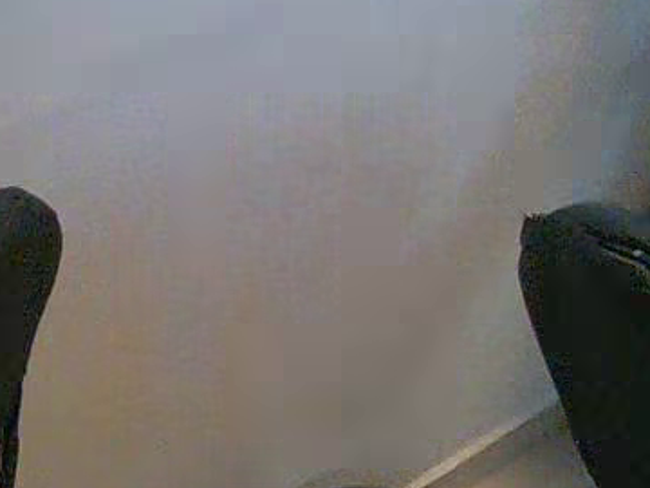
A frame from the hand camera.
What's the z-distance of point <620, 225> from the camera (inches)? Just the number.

3.6

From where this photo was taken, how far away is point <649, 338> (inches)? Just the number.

3.1

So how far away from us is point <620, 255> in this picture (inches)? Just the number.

3.4

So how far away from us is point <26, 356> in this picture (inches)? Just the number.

3.5

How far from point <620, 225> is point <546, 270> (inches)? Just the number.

0.5

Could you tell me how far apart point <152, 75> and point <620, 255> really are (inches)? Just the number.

8.9

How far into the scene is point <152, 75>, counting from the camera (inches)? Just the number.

11.0

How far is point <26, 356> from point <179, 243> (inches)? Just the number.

10.7

